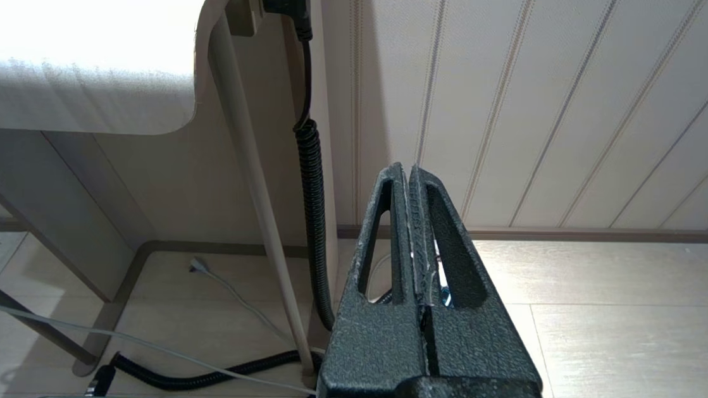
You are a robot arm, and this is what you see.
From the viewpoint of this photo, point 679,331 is 89.9 centimetres away.
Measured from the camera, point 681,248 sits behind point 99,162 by 17.8 centimetres.
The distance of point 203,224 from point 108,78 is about 86.4 centimetres.
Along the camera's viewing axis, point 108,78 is 22.9 centimetres out.
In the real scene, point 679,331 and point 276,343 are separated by 92.7 centimetres, point to point.
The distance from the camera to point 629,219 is 100.9 centimetres.
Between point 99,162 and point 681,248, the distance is 143.1 centimetres.
